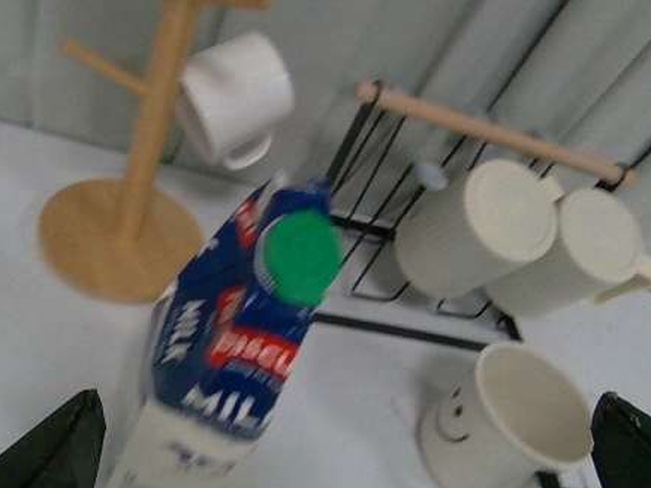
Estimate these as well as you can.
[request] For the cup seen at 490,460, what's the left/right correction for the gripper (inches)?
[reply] Right: 4.8in
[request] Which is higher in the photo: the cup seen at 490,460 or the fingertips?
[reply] The fingertips
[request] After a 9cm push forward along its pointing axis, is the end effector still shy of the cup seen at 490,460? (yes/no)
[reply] Yes
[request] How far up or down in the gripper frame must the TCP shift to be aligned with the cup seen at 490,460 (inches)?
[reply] Down: 8.7in
